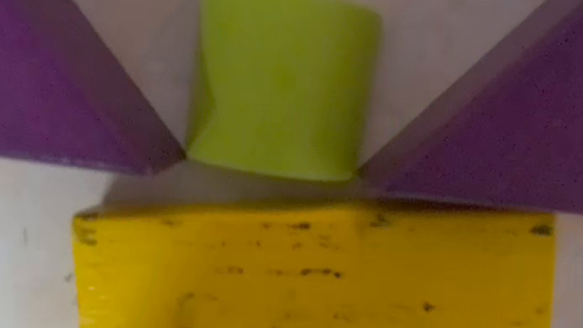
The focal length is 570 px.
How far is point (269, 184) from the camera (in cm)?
12.1
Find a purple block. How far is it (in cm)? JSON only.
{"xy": [537, 130], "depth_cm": 9.1}
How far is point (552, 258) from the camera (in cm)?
10.6
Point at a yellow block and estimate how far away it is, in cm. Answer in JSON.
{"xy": [346, 284], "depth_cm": 10.9}
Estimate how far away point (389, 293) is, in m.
0.109
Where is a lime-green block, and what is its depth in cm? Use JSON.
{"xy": [285, 43], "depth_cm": 10.0}
